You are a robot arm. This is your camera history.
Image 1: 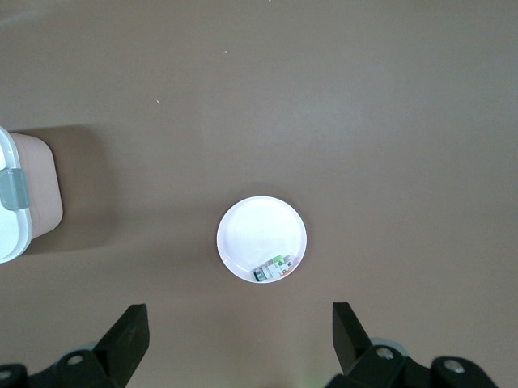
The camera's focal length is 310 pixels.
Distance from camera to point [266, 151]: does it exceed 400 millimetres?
yes
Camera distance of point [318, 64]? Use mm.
Point [318, 64] sits about 614 millimetres away.
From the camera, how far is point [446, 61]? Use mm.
About 613 millimetres.
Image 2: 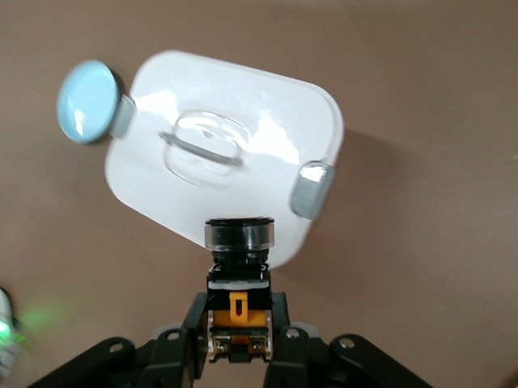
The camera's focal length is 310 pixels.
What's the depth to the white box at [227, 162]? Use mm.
It's roughly 400 millimetres from the lens.
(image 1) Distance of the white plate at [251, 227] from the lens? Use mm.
Roughly 651 millimetres from the viewpoint.
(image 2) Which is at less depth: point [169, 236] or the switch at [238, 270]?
The switch at [238, 270] is closer.
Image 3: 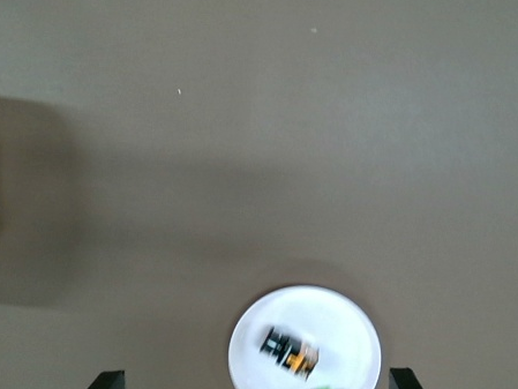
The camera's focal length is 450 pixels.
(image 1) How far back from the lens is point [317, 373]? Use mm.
The camera is 701 millimetres from point [317, 373].
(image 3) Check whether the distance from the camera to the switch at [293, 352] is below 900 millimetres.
yes
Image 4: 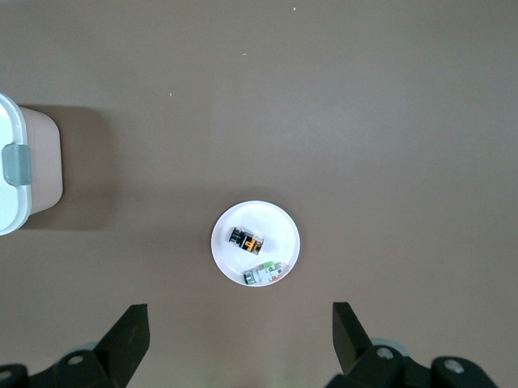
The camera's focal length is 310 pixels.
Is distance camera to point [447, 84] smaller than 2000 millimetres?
yes
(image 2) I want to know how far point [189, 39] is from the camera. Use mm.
I'd say 634 millimetres.
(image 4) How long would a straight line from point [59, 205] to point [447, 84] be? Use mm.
It's about 837 millimetres.
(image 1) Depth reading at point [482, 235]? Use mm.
659 millimetres.
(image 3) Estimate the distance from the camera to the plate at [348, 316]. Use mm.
About 526 millimetres from the camera.
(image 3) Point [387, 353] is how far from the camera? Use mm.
Maybe 534 millimetres.
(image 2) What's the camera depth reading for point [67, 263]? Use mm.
Depth: 710 millimetres.
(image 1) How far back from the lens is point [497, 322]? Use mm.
Estimated at 684 millimetres.
